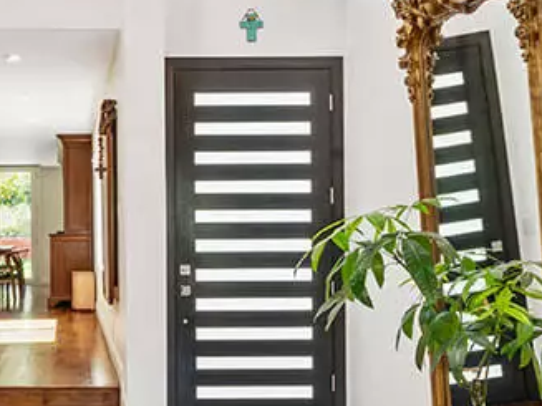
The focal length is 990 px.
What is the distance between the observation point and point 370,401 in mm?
5586

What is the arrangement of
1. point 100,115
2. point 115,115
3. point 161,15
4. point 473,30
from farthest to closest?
point 100,115 → point 115,115 → point 161,15 → point 473,30

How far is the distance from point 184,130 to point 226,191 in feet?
1.43

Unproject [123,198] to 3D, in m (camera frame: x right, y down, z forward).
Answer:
(-0.84, -0.03, 5.59)

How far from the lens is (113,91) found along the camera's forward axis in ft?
22.0

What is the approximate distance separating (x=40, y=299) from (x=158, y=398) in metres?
7.16

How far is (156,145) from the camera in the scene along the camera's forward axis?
5.46 meters

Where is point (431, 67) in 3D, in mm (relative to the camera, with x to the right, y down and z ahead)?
(663, -565, 4173)

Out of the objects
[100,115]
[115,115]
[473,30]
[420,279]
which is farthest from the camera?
[100,115]

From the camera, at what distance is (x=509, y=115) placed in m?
3.57

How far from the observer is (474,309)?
3030 millimetres

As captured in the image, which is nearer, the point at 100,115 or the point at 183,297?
the point at 183,297

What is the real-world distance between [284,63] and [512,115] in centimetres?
253

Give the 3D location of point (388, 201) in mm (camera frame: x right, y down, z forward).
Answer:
(603, -10, 5198)

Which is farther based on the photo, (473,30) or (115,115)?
(115,115)

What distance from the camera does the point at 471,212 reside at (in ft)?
12.7

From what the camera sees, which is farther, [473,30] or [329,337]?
[329,337]

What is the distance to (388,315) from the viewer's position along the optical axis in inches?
205

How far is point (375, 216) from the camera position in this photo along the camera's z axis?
10.1 feet

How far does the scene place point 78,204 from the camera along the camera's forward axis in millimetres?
11071

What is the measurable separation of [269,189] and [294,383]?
3.81 feet

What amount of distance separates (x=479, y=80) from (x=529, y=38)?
0.52m

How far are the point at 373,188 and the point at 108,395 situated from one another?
1987 mm
